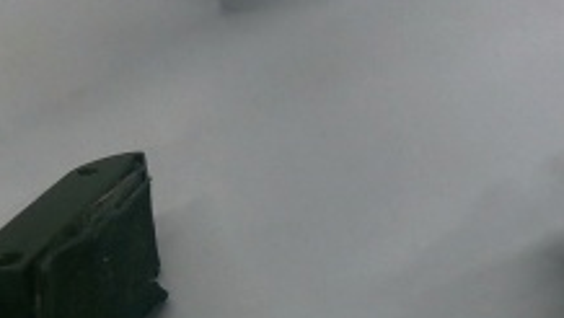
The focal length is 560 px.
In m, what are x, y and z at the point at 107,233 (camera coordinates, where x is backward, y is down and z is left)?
(-0.080, 0.011, 0.024)

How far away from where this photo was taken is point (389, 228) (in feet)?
0.352

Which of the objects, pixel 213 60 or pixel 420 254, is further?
pixel 213 60

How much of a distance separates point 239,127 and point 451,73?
0.049 meters

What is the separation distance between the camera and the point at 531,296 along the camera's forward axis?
0.324 feet

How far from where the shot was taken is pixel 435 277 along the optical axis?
4.02 inches

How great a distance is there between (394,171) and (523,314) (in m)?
0.037

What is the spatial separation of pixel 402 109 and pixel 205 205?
0.046 meters

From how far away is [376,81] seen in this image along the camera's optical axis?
12.5 cm

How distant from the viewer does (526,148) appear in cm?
11.4

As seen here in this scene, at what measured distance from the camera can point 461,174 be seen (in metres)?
0.112

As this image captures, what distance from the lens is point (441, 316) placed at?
9.8 cm

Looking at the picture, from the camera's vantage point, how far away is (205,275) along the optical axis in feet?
0.346

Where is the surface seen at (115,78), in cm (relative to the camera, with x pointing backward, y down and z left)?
(-12.9, -1.7, 3.6)

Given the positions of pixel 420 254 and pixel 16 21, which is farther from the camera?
pixel 16 21

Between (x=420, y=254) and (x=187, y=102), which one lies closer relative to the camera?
(x=420, y=254)

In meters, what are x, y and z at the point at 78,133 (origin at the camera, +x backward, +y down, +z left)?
(-0.123, -0.005, 0.042)

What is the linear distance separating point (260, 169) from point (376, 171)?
24 mm

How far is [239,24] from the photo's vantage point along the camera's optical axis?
135 millimetres

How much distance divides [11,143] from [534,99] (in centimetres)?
11.2

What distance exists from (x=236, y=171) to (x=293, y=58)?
0.031 meters
